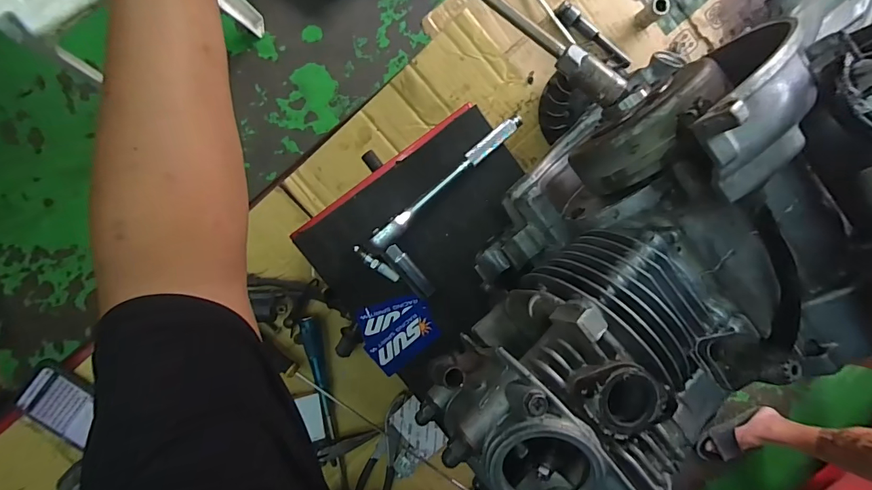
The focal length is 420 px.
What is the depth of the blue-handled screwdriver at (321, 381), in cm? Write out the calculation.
Edges: (307, 317), (331, 440)
Real span across the view ≈ 17.4 cm
Apparent span = √((331 - 307)² + (440 - 317)²) = 125 px
Depth = focal length · real span / apparent span = 420 · 17.4 / 125 = 58.5 cm
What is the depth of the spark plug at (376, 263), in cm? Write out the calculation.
Edges: (353, 249), (399, 279)
Real span across the view ≈ 5.4 cm
Apparent span = √((399 - 353)² + (279 - 249)²) = 55 px
Depth = focal length · real span / apparent span = 420 · 5.4 / 55 = 41.2 cm
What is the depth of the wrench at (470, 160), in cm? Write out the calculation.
Edges: (374, 246), (520, 117)
Real span across the view ≈ 18.6 cm
Apparent span = √((520 - 374)² + (246 - 117)²) = 195 px
Depth = focal length · real span / apparent span = 420 · 18.6 / 195 = 40.1 cm
